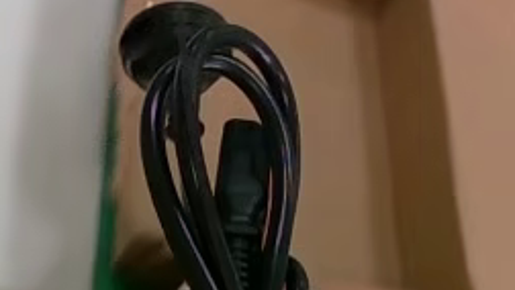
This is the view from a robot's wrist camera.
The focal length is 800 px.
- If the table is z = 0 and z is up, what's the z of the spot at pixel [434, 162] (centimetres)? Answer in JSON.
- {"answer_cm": 3.8}
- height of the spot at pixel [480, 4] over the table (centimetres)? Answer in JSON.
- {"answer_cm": 4.4}
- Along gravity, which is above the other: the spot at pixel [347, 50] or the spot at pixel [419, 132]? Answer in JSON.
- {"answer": "spot at pixel [419, 132]"}
